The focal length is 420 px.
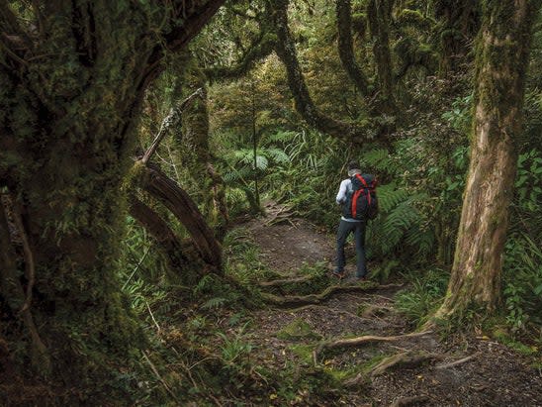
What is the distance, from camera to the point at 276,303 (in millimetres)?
5379

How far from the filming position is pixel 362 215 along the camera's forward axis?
20.9 ft

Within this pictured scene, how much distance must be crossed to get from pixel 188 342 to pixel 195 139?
5063mm

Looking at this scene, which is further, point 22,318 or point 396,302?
point 396,302

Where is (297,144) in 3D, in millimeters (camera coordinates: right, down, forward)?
(731, -1616, 11432)

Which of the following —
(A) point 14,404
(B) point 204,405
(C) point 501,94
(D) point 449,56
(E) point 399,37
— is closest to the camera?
(A) point 14,404

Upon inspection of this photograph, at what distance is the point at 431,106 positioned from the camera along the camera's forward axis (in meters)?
6.37

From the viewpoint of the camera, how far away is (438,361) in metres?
3.67

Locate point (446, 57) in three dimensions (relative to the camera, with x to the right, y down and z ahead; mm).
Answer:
(3156, -2612, 7312)

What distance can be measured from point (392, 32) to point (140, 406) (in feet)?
30.8

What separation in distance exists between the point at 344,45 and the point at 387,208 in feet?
11.0

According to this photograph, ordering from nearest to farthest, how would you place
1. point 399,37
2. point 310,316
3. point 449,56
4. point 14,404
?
point 14,404 → point 310,316 → point 449,56 → point 399,37

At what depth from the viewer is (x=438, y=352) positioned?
3.86 m

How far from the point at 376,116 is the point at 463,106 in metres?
2.58

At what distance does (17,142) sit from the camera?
1622mm

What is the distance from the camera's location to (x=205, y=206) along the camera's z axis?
25.0 ft

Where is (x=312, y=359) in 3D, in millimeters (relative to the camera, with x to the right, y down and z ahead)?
(367, 1377, 3685)

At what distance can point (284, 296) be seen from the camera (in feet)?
18.9

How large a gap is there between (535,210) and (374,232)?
2.75 m

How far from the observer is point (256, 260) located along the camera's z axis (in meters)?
7.25

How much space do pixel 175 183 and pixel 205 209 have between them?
10.6 ft

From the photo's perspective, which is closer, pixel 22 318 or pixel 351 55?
pixel 22 318

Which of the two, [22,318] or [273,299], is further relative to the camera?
[273,299]
